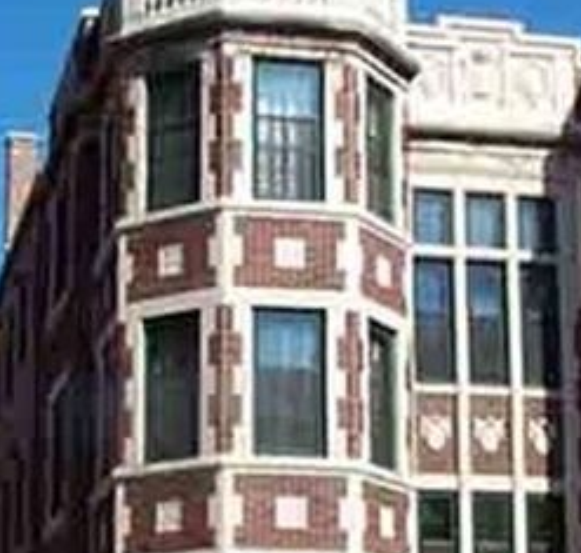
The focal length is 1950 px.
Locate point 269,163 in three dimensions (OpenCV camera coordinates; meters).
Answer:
(-0.25, -1.35, 23.41)

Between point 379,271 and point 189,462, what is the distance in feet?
11.2

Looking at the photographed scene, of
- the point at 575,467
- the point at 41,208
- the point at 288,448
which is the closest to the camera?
the point at 288,448

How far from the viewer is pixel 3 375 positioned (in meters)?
37.4

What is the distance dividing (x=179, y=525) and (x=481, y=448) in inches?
214

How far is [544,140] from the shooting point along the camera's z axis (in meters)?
27.6

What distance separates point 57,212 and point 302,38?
24.2 feet

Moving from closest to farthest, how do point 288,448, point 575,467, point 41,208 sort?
1. point 288,448
2. point 575,467
3. point 41,208

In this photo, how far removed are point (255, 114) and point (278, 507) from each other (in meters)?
4.78

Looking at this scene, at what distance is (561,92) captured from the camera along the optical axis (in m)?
28.0

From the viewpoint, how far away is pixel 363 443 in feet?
75.2

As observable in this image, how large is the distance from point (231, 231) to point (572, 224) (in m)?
6.52

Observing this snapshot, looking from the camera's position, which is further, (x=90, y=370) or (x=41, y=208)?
(x=41, y=208)

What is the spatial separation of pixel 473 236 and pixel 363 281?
13.3 ft

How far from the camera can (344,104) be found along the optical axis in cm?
2375

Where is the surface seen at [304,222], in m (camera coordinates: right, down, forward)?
(0.17, -0.64, 23.20)

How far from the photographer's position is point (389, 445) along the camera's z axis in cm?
2377

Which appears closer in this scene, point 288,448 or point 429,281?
point 288,448

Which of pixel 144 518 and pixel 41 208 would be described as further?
pixel 41 208

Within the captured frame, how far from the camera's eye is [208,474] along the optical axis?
22392mm

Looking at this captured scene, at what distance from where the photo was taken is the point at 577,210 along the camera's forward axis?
27599mm

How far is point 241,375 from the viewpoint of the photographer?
2260cm

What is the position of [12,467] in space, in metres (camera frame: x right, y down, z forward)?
(-4.91, 3.37, 34.50)
